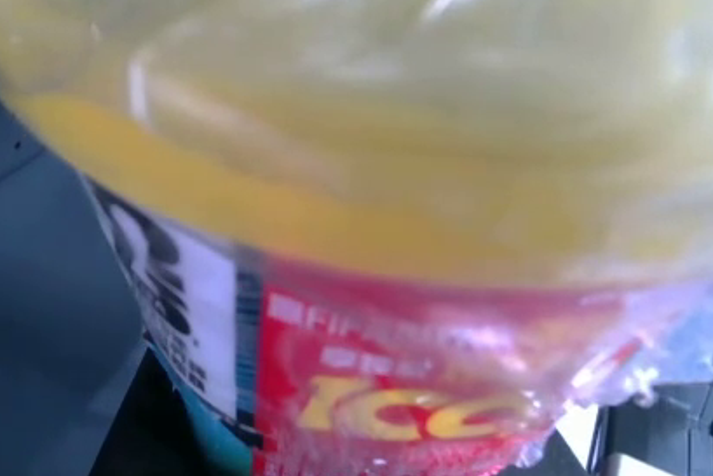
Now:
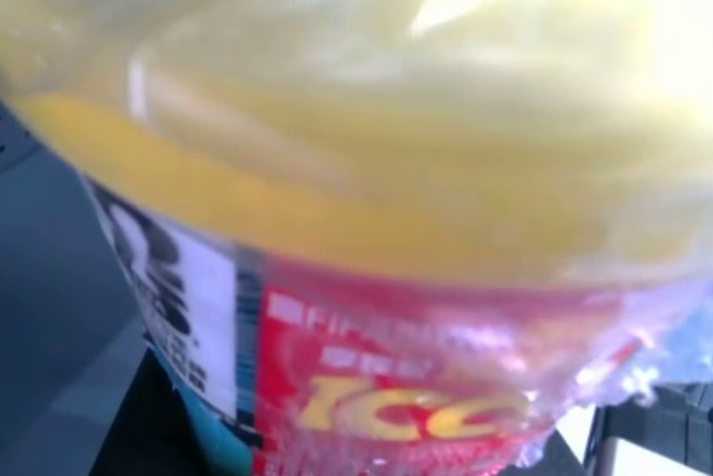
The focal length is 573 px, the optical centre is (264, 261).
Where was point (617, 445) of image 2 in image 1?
[621, 461]
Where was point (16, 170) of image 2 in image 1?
[6, 182]
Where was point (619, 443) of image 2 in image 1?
[622, 459]
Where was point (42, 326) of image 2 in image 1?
[38, 355]
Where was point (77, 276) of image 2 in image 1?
[73, 298]
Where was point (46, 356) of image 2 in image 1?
[42, 388]
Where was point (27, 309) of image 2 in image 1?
[20, 336]
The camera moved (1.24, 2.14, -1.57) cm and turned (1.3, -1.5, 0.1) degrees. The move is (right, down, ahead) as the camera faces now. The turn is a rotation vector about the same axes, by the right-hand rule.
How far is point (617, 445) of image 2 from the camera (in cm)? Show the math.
Same point in image 1: (621, 461)
Lens distortion: small
Corrected for the turn = (621, 461) rotated by (-1.3, 1.5, -0.1) degrees = (646, 479)
Parallax in y = 479 - 445 = 34 px
Pixels from centre = 479 - 261 = 218 px
Depth = (focal length * move down - pixels from centre * move ahead) / parallax = (573 * 2.14 - 218 * (-1.57)) / 34 = (1226.22 - (-342.26)) / 34 = 1568.48 / 34 = 46.1 cm
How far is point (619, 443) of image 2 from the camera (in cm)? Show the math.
Same point in image 1: (622, 459)
Lens distortion: small
Corrected for the turn = (622, 459) rotated by (-1.3, 1.5, -0.1) degrees = (647, 477)
Parallax in y = 477 - 443 = 34 px
Pixels from centre = 477 - 261 = 216 px
Depth = (focal length * move down - pixels from centre * move ahead) / parallax = (573 * 2.14 - 216 * (-1.57)) / 34 = (1226.22 - (-339.12)) / 34 = 1565.34 / 34 = 46.0 cm
